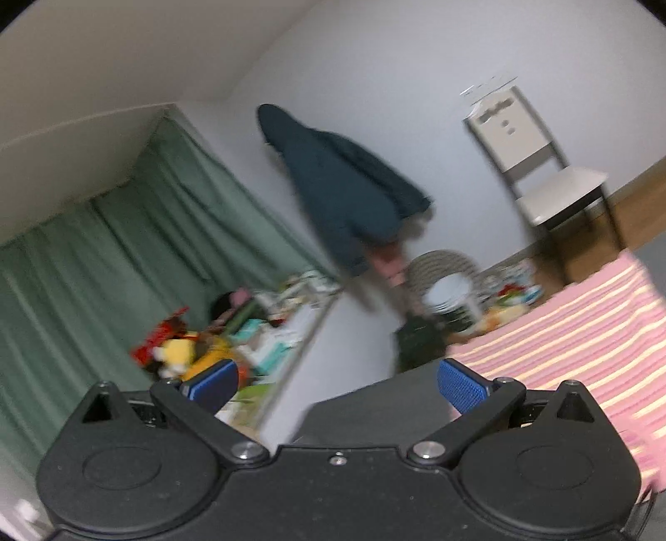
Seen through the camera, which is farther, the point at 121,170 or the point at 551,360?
the point at 121,170

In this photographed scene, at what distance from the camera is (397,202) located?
157.8 cm

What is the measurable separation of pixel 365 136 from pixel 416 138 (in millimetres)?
288

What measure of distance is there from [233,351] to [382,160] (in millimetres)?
1282

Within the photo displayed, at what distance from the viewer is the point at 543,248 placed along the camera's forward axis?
1572 millimetres

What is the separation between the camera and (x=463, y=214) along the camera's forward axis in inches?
65.31

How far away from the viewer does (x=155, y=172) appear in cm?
153.8

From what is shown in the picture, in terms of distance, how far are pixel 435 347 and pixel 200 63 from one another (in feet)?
6.696

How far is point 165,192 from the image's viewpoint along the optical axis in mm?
1569

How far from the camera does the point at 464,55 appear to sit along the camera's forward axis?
1220mm

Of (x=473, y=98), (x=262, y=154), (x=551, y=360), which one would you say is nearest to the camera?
(x=551, y=360)

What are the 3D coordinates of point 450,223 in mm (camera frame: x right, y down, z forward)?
(645, -386, 1713)

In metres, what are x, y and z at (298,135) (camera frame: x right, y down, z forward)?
(-0.218, -0.796, 1.462)

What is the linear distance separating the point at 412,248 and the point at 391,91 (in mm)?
946

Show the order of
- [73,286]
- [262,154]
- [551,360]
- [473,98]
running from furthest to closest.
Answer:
[262,154], [473,98], [73,286], [551,360]

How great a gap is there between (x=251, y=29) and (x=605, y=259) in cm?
231.6

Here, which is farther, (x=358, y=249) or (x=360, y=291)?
(x=360, y=291)

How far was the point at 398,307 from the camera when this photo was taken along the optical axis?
2.012 m

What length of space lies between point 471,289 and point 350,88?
132.1 cm

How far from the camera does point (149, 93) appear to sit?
1.171 meters

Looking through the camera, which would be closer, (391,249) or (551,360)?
(551,360)

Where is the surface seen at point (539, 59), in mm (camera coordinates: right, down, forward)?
(1075, -1240, 1064)

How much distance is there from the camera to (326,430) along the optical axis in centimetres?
89.0
